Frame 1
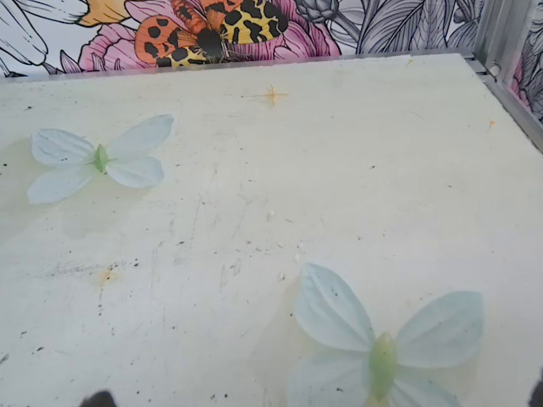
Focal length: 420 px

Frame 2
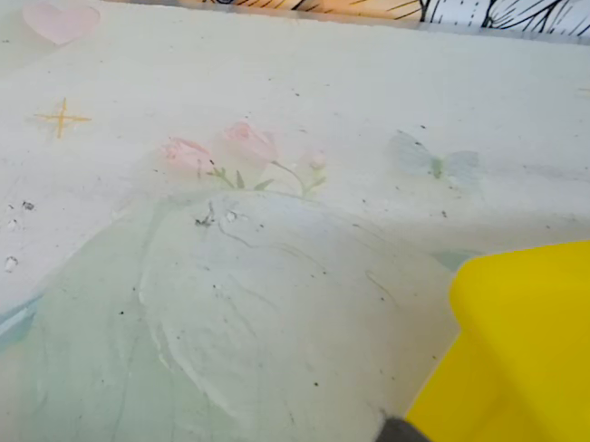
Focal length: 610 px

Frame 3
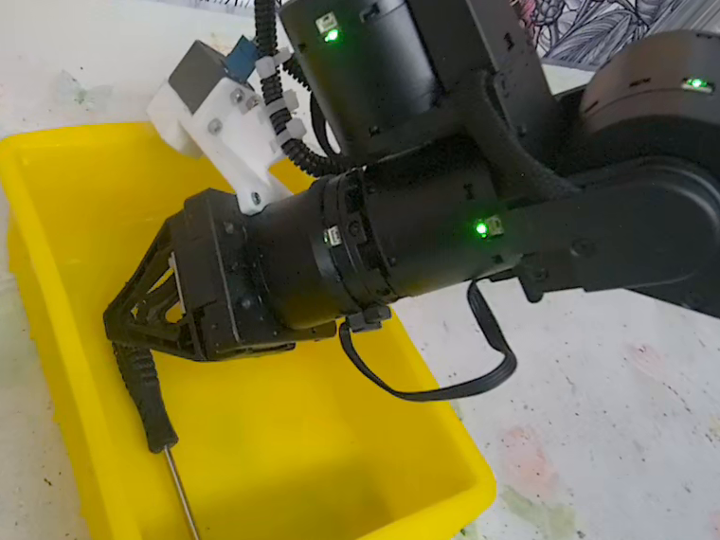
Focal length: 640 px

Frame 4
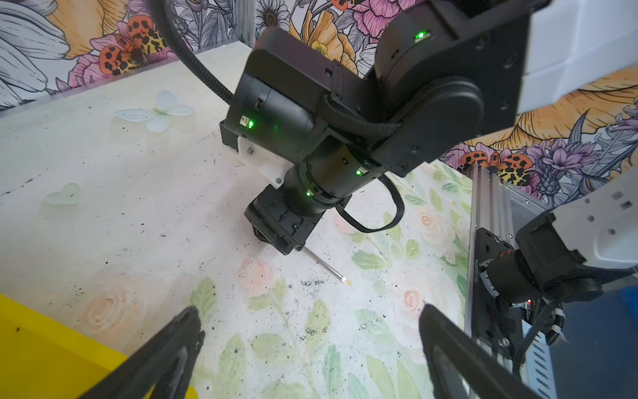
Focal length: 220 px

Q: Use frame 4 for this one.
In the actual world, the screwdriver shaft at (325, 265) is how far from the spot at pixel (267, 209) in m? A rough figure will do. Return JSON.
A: {"value_m": 0.14}
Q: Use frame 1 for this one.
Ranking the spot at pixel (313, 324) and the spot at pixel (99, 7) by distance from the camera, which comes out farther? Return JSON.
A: {"value": "spot at pixel (99, 7)"}
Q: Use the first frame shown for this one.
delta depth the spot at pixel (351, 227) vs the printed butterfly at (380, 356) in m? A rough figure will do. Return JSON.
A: {"value_m": 0.06}
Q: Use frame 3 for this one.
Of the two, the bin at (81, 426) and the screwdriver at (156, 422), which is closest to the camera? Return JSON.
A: {"value": "bin"}
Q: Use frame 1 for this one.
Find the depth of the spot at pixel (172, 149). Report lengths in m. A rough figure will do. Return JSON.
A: {"value_m": 0.33}
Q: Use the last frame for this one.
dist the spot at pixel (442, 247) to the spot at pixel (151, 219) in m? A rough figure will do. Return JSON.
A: {"value_m": 0.45}
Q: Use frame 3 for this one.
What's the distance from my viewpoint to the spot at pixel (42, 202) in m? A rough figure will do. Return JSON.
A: {"value_m": 0.33}
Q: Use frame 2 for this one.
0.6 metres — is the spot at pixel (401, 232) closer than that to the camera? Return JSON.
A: {"value": true}
